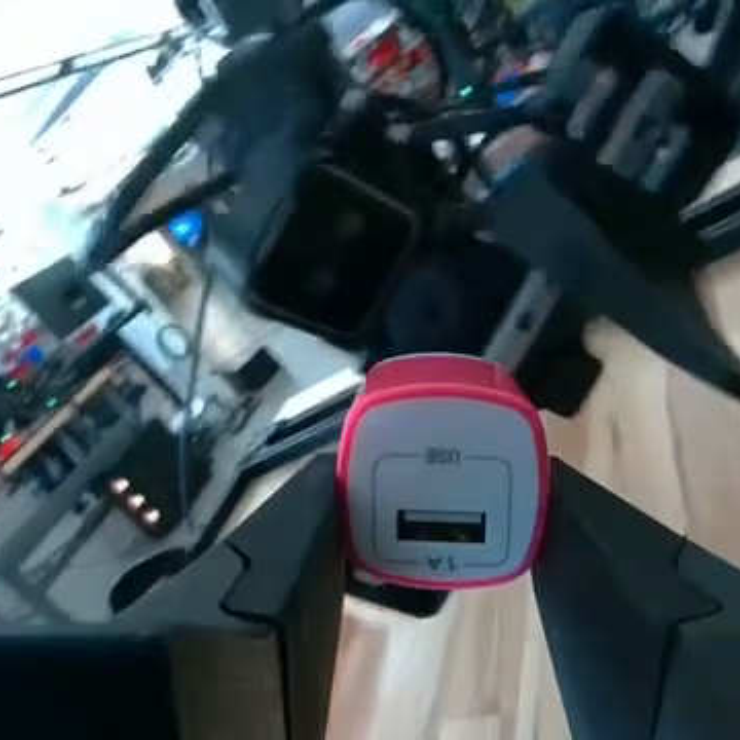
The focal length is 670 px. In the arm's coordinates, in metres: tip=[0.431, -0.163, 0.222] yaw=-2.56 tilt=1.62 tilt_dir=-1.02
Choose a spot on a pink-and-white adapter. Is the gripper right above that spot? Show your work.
Pink-and-white adapter: pixel (442, 484)
Going straight down, the gripper lands at: (448, 491)
Offset right in the picture ≈ 0.003 m
Offset up in the picture ≈ -0.017 m
Picture right, in the arm's axes = (cos(yaw), sin(yaw)) = (cos(-2.56), sin(-2.56)) = (-0.836, -0.549)
Picture up, in the arm's axes = (-sin(yaw), cos(yaw)) = (0.549, -0.836)
Move = offset right × picture right + offset up × picture up = 0.003 × (-0.836, -0.549) + (-0.017) × (0.549, -0.836) = (-0.012, 0.013) m
New position = tip + move = (0.431, -0.163) + (-0.012, 0.013) = (0.419, -0.150) m
Distance to move = √((-0.012)² + 0.013²) = 0.018 m
Lined up (within 0.02 m)? 0.018 < 0.02, so yes
